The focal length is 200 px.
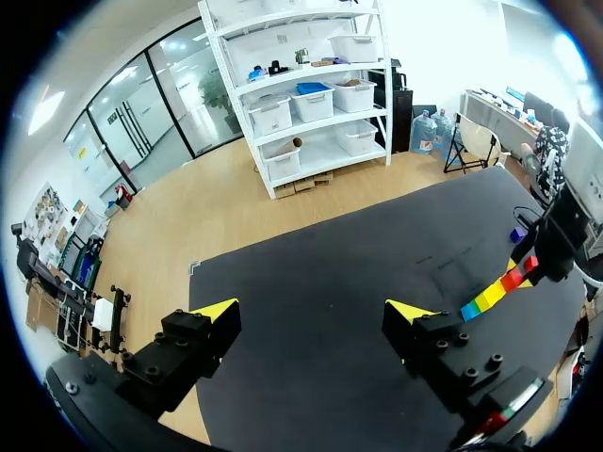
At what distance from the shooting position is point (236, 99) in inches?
39.02

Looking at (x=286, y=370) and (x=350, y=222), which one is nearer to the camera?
(x=286, y=370)

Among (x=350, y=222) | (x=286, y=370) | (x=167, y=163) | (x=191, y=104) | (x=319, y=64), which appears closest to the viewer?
(x=286, y=370)

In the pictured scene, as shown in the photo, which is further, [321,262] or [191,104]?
[191,104]

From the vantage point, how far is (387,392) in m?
0.227

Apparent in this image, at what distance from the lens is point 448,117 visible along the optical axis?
1490mm

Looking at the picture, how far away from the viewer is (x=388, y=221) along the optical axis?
1.454 ft

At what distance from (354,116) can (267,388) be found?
157.7 cm

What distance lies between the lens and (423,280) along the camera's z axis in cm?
34.1

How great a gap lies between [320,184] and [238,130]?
1.821 metres

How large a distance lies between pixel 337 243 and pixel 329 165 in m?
1.270

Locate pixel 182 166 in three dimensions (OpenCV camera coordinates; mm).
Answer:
(-2037, -1019, 2559)

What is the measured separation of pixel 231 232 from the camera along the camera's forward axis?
150.5 cm

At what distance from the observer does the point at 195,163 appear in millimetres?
2482

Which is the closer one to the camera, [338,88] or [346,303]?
[346,303]

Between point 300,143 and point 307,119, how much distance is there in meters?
0.191

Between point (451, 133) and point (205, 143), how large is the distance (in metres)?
3.206

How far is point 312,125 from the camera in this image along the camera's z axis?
126.5cm

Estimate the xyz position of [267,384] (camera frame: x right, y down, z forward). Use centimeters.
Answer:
(-7.7, 27.4, 26.7)

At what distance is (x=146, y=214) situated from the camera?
77.59 inches

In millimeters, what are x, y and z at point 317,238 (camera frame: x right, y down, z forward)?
(15, 19, 448)

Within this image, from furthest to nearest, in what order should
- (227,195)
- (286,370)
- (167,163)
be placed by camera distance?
(167,163) → (227,195) → (286,370)

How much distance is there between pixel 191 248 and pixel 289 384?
1.552m
